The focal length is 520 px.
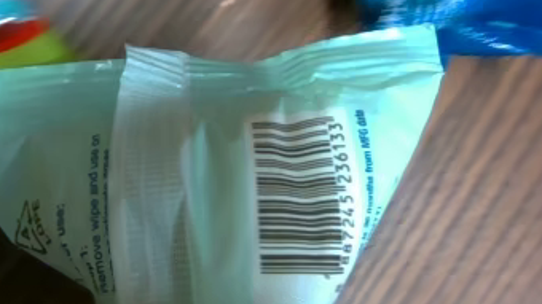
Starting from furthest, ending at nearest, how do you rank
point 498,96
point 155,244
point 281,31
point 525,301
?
point 525,301
point 498,96
point 281,31
point 155,244

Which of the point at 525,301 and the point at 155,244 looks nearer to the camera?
the point at 155,244

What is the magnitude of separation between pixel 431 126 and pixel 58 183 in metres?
0.112

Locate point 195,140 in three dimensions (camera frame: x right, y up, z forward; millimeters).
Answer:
(-10, 1, 70)

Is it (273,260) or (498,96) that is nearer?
(273,260)

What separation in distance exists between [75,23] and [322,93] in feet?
0.213

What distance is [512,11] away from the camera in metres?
0.118

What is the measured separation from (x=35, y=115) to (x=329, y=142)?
45 mm

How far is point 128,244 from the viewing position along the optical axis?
66 mm

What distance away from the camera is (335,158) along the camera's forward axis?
0.073m

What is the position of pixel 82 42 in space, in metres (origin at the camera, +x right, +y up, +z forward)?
(-0.043, 0.025, 0.114)

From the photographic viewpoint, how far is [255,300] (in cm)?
6.7

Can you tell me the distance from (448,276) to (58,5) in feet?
0.447

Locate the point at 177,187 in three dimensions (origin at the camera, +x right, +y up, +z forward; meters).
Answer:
(-0.012, -0.005, 0.068)

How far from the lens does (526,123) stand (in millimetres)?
166

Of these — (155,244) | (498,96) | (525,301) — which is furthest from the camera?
(525,301)

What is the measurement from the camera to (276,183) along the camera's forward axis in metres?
0.070

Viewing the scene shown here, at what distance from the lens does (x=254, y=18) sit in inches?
5.02

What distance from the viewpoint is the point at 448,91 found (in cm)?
15.3

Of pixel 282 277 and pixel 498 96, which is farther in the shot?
pixel 498 96

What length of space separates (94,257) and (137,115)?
0.80 inches

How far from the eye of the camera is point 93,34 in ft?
0.375

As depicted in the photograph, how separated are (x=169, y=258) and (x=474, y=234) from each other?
0.126m
